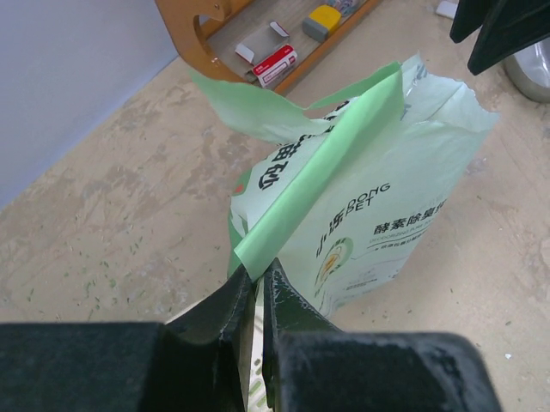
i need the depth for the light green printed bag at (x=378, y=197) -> 20.4cm
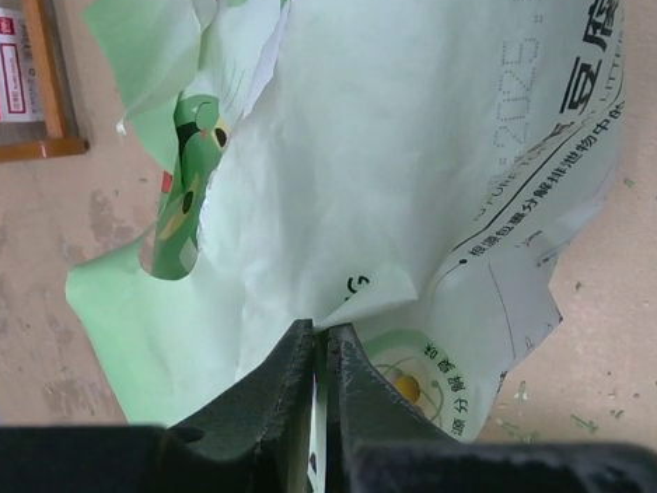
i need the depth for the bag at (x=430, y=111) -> 11.0cm
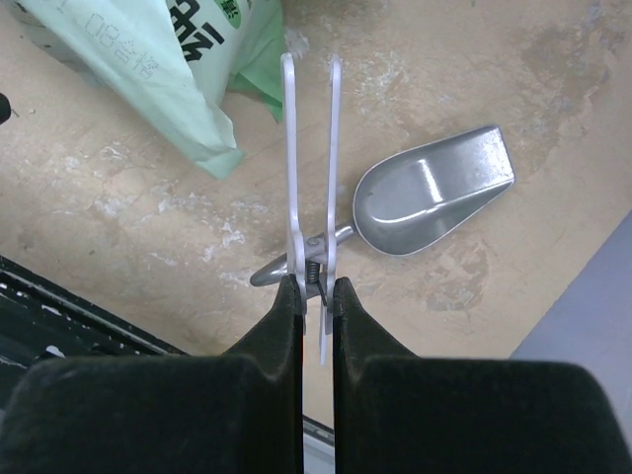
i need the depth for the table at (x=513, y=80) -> 32.9cm
